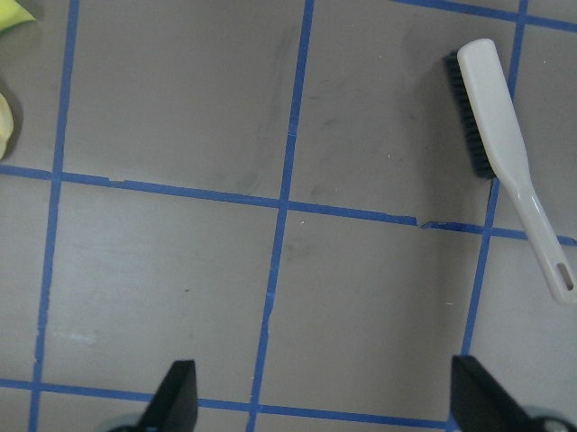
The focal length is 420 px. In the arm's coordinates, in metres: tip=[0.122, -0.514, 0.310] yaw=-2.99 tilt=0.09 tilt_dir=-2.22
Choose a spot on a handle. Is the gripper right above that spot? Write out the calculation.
Handle: pixel (552, 258)
Spot straight below the gripper: (285, 258)
Gap right in the picture ≈ 0.267 m
Gap up in the picture ≈ 0.003 m
Picture right, in the arm's axes = (cos(yaw), sin(yaw)) = (cos(-2.99), sin(-2.99)) = (-0.989, -0.151)
Picture up, in the arm's axes = (-sin(yaw), cos(yaw)) = (0.151, -0.989)
Move = gap right × picture right + gap up × picture up = 0.267 × (-0.989, -0.151) + 0.003 × (0.151, -0.989) = (-0.264, -0.043) m
Goal = tip + move = (0.122, -0.514) + (-0.264, -0.043) = (-0.142, -0.557) m
Length of the move = √((-0.264)² + (-0.043)²) = 0.267 m
Lined up (within 0.02 m)? 0.267 ≥ 0.02, so no
